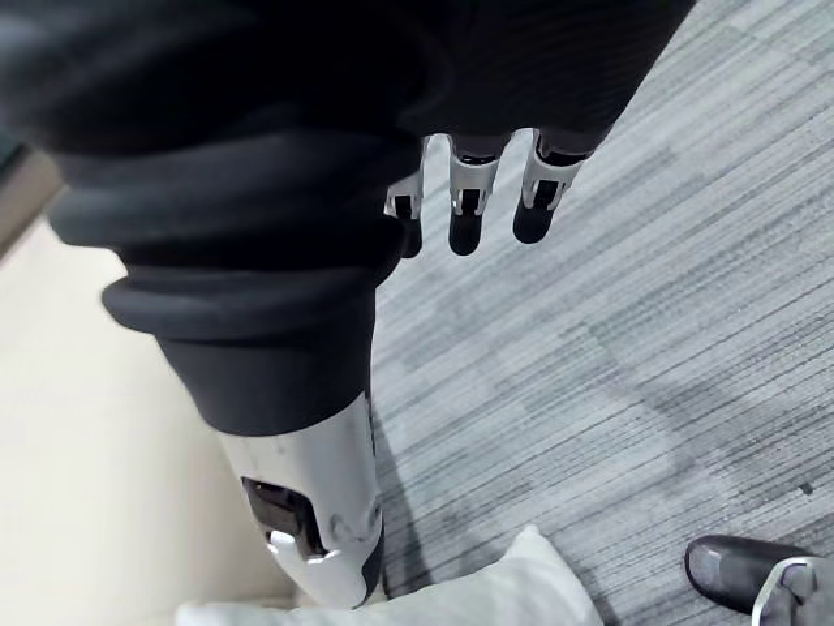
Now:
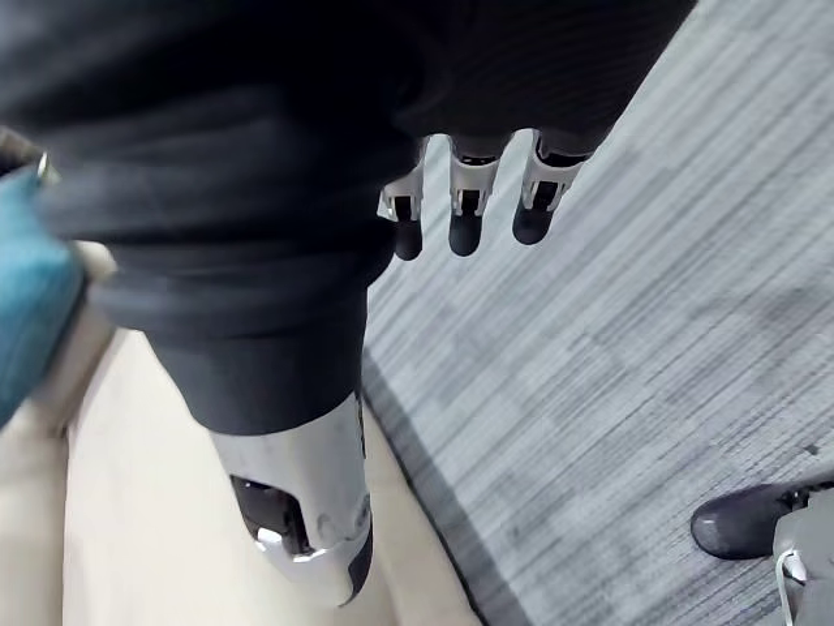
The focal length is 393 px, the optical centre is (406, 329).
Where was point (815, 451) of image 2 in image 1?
[809, 491]
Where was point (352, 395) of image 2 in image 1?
on the gripper
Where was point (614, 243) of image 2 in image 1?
[635, 237]
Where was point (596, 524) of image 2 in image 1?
[548, 526]
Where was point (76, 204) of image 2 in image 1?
on the gripper
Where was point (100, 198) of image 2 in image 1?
on the gripper
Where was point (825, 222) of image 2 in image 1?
out of view
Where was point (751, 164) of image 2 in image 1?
[794, 188]
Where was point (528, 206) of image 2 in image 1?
on the gripper
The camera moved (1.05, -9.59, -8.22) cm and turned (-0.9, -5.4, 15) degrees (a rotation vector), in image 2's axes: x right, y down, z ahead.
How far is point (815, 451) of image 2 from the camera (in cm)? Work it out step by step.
Match in image 1: (809, 491)
Lens distortion: too large to triangulate
Depth by eye ≈ 42.9 cm
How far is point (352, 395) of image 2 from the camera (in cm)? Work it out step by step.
Match in image 1: it moves with the camera, so can't triangulate
Depth by eye ≈ 7.2 cm
